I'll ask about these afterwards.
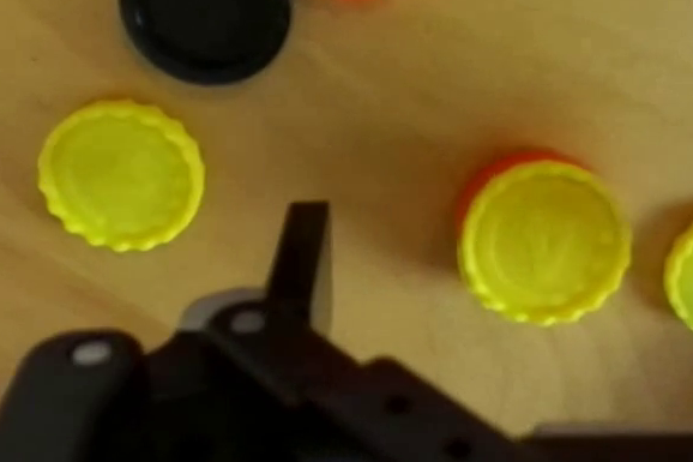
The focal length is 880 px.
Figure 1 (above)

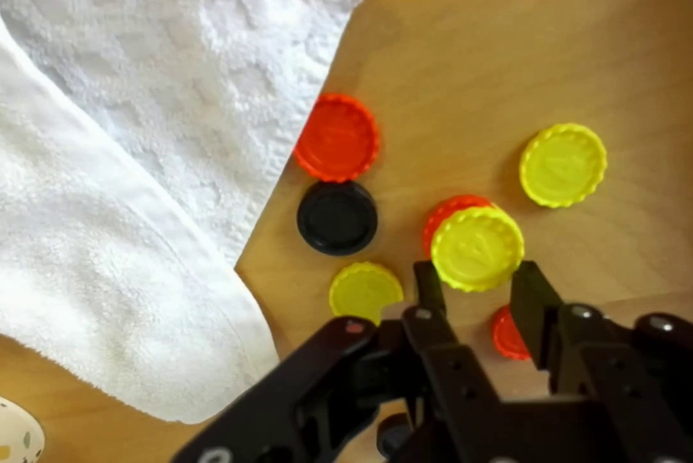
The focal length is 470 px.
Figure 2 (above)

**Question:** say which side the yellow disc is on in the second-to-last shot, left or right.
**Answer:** left

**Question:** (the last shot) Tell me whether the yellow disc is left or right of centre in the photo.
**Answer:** right

